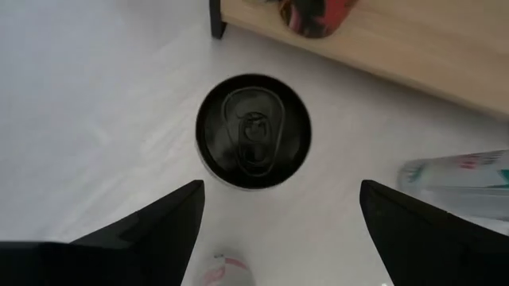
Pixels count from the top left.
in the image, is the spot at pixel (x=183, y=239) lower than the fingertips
yes
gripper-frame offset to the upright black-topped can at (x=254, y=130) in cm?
1.1 centimeters left, then 2.2 centimeters up, then 1.4 centimeters forward
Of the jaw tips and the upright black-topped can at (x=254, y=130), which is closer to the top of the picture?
the upright black-topped can at (x=254, y=130)
